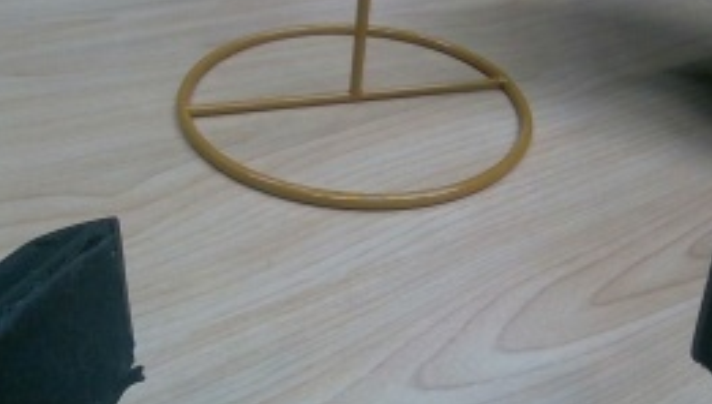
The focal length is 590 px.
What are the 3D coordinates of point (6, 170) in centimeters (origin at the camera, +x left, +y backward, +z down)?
(13.2, -22.3, -1.2)

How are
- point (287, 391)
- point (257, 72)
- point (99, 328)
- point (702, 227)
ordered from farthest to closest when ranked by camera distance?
point (257, 72)
point (702, 227)
point (287, 391)
point (99, 328)

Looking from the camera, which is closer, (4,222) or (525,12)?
(4,222)

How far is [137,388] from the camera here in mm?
153

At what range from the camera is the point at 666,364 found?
0.557ft

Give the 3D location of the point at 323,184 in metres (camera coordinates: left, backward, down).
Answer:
(0.012, -0.227, -0.007)

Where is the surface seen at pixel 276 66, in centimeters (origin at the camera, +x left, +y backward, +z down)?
(4.0, -30.2, -6.8)

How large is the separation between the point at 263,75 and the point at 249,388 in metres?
0.18

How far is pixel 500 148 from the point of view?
25.5cm

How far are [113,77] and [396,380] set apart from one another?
207mm

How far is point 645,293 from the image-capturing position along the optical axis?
0.19 meters

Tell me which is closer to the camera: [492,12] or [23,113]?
[23,113]

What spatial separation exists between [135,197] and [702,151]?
242mm

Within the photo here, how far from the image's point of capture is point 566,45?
0.35 metres

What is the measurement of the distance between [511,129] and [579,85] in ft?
0.22

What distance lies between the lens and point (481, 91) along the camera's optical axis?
0.30 m

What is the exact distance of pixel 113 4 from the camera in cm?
35.4

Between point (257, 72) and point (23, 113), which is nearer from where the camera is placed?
point (23, 113)

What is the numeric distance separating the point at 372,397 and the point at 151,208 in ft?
0.35

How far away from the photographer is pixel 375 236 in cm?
20.6

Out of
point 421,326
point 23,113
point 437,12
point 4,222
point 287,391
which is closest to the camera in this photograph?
point 287,391

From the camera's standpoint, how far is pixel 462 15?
37.7 cm
